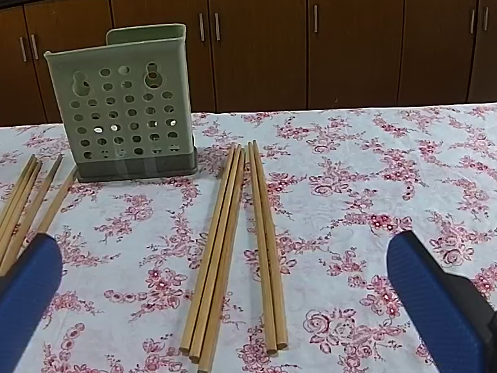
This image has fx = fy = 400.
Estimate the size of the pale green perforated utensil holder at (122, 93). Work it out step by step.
Actual span ~ 15.7 cm
Edges: (113, 29), (126, 179)
Span in pixels = sqrt((126 - 113)**2 + (179 - 29)**2) = 151 px
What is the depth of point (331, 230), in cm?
31.2
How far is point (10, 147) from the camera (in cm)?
46.9
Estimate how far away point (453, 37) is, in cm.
148.4
